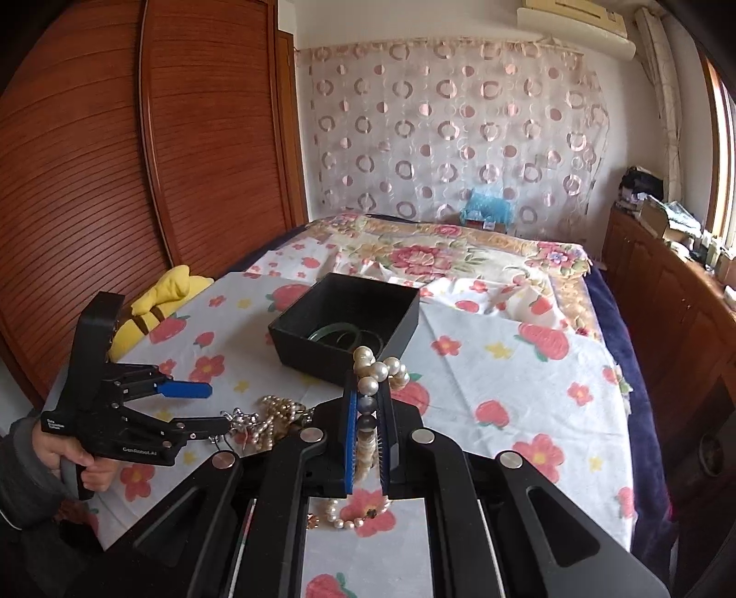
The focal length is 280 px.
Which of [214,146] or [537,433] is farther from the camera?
[214,146]

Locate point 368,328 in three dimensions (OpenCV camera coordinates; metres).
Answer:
(0.003, 0.023, 0.355)

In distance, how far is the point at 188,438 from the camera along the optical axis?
0.17 meters

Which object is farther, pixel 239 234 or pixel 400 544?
pixel 239 234

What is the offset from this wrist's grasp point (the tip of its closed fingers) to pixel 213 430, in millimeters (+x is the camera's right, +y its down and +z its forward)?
(-131, 65, 70)

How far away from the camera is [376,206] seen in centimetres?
218.0

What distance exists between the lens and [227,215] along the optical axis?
3.396ft

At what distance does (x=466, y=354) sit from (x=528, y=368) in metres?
0.08

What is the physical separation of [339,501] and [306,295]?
234mm

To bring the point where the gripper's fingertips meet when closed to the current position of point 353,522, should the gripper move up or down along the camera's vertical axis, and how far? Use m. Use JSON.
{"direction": "down", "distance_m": 0.126}

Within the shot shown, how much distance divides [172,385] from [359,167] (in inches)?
85.65

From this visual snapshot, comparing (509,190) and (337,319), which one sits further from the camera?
(509,190)

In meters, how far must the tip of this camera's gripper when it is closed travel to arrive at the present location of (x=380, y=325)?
0.23

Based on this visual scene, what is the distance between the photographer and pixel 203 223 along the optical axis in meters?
0.93

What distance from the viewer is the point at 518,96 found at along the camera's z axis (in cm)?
128.4

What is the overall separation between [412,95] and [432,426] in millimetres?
2115

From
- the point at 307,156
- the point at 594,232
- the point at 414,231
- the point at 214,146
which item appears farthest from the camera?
the point at 307,156

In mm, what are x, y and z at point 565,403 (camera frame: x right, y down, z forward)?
(212, 99, 237)

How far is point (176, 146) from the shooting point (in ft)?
2.30

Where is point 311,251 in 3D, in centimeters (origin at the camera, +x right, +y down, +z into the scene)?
(-23.2, -24.4, 115.7)

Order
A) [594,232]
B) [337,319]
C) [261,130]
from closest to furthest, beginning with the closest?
[337,319], [261,130], [594,232]

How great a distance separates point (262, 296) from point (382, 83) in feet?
6.56

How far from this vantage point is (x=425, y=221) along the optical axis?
2096 millimetres

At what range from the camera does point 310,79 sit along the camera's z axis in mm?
1696

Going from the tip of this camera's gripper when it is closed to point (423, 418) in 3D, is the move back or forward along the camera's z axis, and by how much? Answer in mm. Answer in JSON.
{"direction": "forward", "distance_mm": 120}

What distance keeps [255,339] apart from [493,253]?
3.639 ft

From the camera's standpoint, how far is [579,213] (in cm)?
151.7
